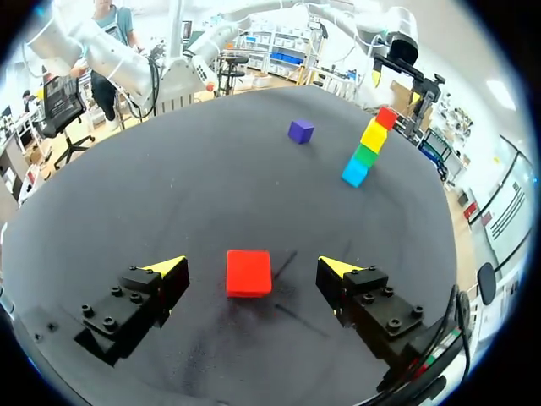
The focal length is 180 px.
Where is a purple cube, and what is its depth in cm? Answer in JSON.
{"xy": [301, 128], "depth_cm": 26.8}
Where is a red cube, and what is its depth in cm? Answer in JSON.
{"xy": [248, 274], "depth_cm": 11.0}
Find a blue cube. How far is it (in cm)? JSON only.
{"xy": [356, 171], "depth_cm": 22.7}
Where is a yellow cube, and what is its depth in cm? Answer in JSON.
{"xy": [374, 135], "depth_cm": 19.3}
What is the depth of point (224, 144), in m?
0.251
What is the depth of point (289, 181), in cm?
22.3
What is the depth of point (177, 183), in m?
0.188
